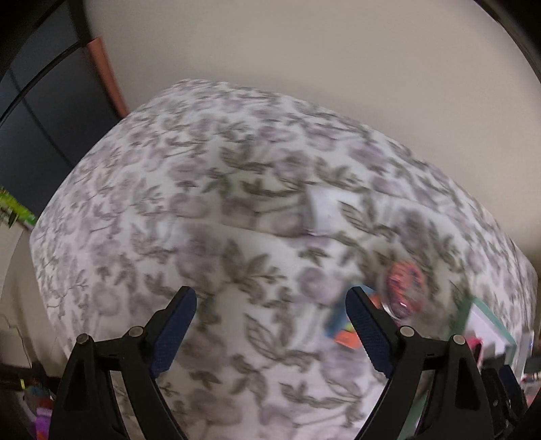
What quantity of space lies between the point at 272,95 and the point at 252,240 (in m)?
0.354

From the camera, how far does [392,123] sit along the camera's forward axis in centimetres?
32.2

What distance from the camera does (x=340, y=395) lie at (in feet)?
0.557

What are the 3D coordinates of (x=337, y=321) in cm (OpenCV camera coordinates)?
(7.1, 9.4, 19.6)

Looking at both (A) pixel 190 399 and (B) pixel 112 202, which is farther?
(B) pixel 112 202

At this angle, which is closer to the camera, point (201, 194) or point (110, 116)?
point (201, 194)

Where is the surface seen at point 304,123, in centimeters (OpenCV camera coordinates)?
(6.6, -20.6, 34.9)

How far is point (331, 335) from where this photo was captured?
19.0 centimetres

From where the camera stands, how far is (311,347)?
0.650 feet

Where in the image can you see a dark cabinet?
(37, 112)

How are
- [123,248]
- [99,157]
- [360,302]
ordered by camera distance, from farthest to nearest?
[99,157]
[123,248]
[360,302]

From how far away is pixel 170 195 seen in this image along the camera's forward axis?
28.8 centimetres

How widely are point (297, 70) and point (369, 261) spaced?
0.410 meters

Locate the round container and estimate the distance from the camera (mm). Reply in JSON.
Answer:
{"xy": [404, 284], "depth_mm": 185}

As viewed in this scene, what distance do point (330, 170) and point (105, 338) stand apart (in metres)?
0.417

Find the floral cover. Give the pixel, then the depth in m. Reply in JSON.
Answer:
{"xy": [220, 203], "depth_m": 0.278}

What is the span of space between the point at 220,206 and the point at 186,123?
24.2 cm

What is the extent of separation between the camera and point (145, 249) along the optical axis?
25.1 cm

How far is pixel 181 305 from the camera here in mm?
93

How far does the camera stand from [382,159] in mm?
308
